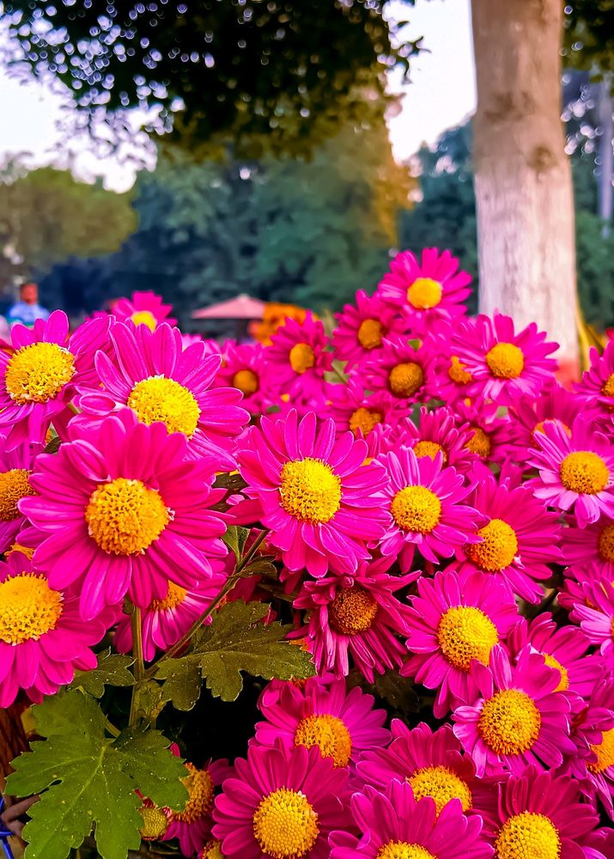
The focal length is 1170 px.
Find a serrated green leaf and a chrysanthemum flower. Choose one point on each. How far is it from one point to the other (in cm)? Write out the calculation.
Serrated green leaf: at (239, 653), depth ~ 33.0 cm
Chrysanthemum flower: at (124, 514), depth ~ 28.4 cm
Offset in the image plane ~ 4.9 cm
Depth offset = 33.0 - 28.4 = 4.6 cm
Distance = sqrt(offset in the image plane**2 + depth offset**2) = sqrt(4.9**2 + 4.6**2) = 6.7 cm
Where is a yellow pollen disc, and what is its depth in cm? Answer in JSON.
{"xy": [125, 516], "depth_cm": 28.4}
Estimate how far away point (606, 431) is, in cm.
42.6
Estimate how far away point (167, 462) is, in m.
0.290
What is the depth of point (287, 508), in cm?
32.5
